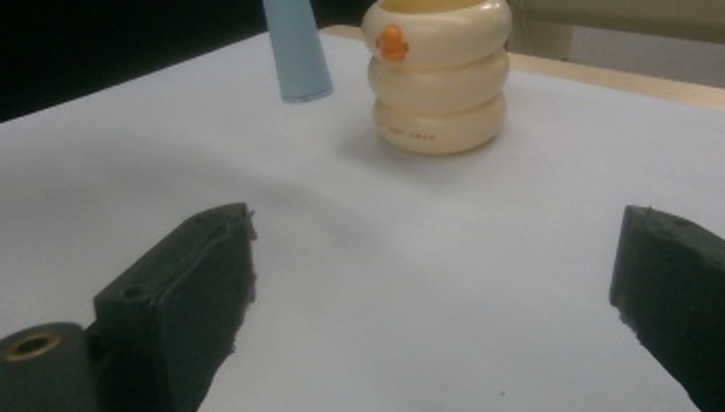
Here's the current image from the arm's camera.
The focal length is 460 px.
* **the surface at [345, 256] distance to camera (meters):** 0.259
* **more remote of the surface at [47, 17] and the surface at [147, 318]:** surface at [47, 17]
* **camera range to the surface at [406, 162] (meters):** 0.330
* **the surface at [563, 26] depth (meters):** 1.622
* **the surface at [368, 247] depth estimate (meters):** 0.261
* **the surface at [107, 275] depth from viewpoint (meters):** 0.275
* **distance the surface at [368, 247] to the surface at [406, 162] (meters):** 0.093
